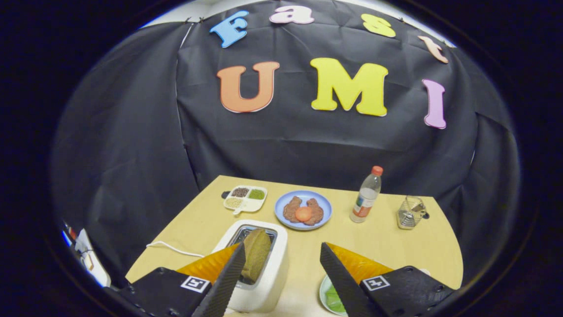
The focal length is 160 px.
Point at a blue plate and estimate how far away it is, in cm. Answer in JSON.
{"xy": [305, 194], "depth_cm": 63.5}
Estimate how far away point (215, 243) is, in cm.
41.6
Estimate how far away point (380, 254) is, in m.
0.36
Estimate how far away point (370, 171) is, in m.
0.73
